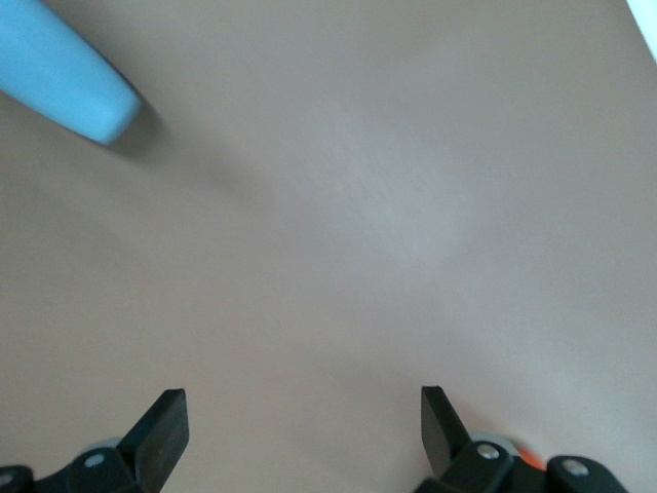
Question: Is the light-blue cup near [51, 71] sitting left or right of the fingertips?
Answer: left

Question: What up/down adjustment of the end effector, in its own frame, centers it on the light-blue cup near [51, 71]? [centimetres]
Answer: 17.6 up

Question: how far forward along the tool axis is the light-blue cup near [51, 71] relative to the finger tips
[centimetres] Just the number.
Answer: 15.6

